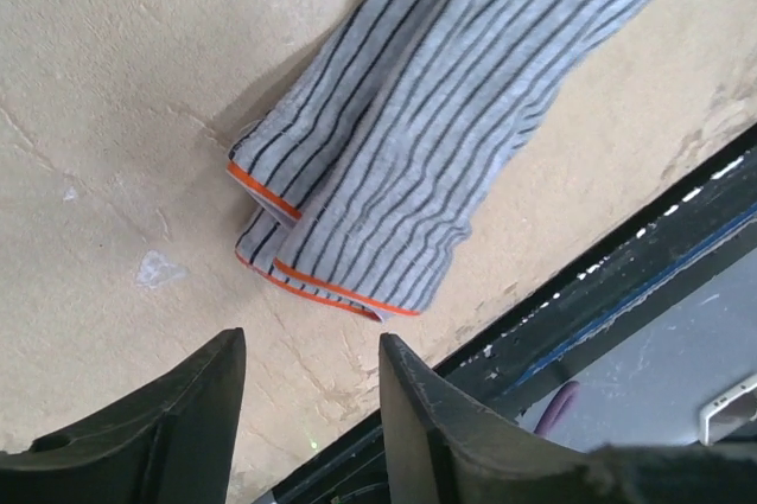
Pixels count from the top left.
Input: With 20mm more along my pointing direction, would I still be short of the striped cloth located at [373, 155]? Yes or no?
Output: yes
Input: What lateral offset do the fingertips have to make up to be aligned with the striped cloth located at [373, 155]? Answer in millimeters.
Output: right 18
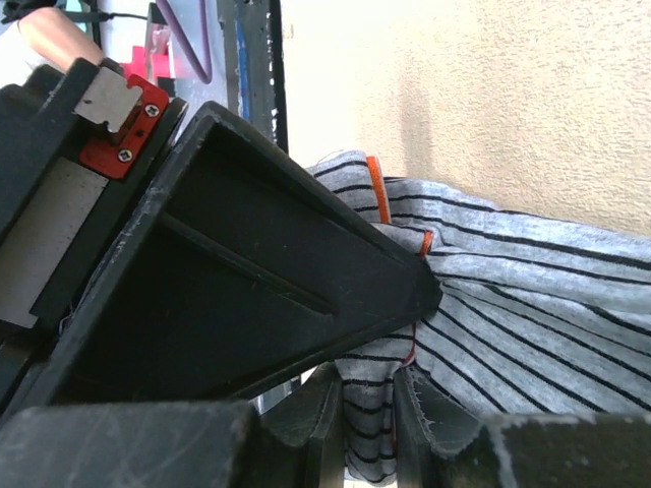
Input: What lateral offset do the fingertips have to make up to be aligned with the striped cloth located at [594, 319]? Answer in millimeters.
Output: right 44
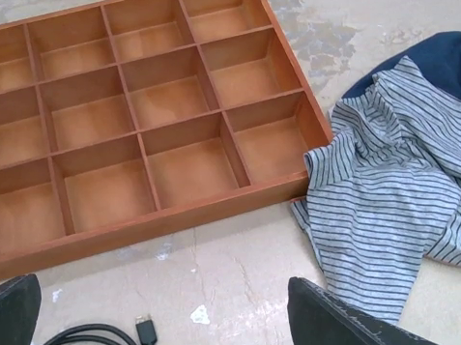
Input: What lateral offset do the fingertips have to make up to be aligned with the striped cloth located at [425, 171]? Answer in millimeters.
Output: right 233
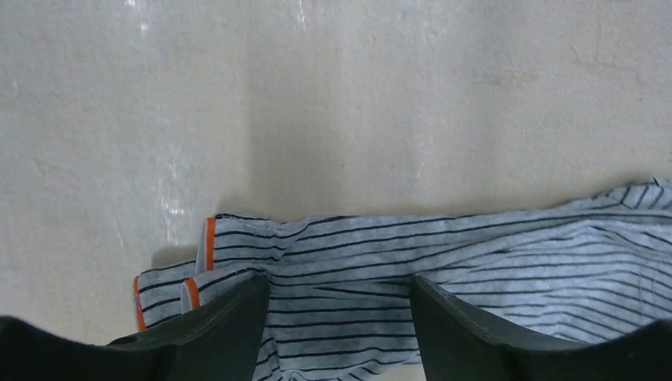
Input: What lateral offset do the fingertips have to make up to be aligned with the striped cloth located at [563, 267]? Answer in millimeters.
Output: right 107
